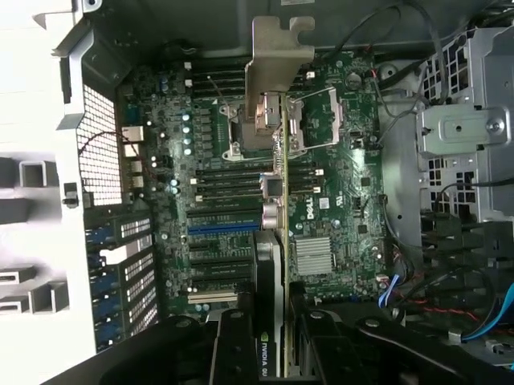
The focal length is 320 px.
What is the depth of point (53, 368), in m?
0.409
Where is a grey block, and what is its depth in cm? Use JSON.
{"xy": [13, 208], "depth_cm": 37.7}
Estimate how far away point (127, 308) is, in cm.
29.1
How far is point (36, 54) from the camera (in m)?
0.400
